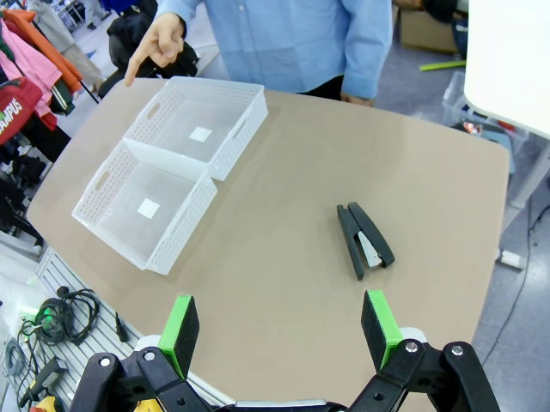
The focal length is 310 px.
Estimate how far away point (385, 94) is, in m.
1.802
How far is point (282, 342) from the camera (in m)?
0.443
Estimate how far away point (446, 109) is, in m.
1.547
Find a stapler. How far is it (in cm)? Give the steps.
Position in the image: (357, 227)
Opposite edges: (346, 243), (379, 232)
Span in the image = sqrt((379 - 346)^2 + (243 - 232)^2) = 35 px
Real span ≈ 5.3 cm
Depth = focal length * real span / span in the image = 310 * 5.3 / 35 = 46.9 cm
